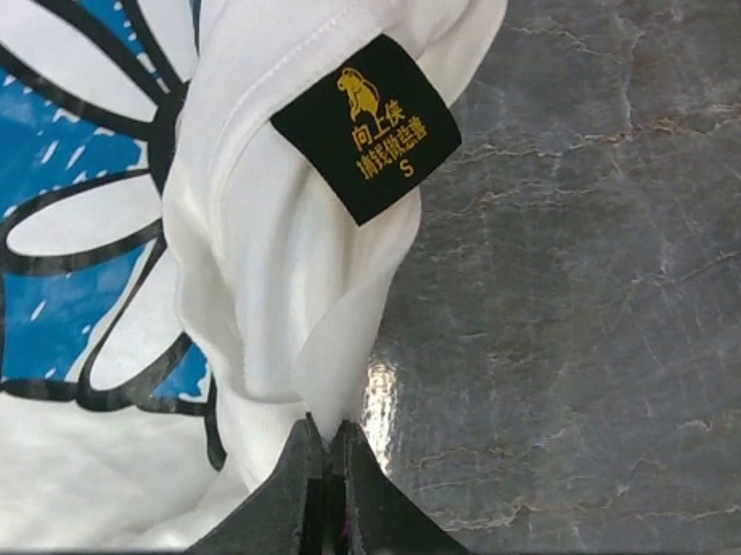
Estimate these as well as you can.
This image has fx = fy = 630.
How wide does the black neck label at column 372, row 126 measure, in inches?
about 1.3 in
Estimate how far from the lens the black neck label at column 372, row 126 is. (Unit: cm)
about 13.4 cm
